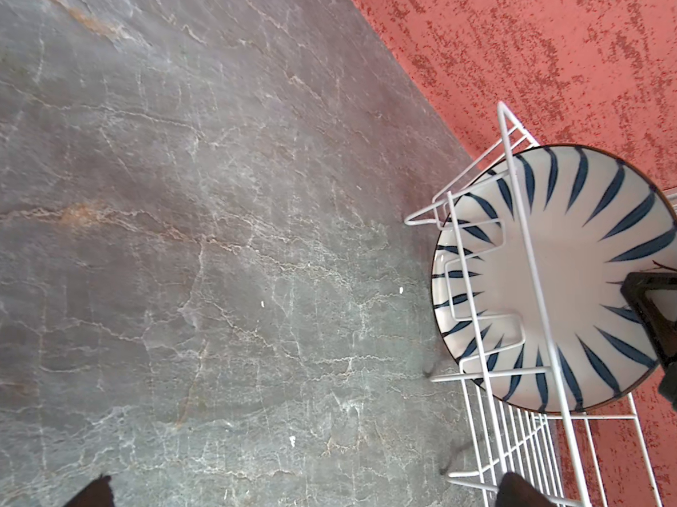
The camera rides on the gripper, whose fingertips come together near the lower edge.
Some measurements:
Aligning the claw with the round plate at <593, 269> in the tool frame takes 0.218m right and 0.036m down.
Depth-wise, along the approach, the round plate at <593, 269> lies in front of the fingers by 0.195m.
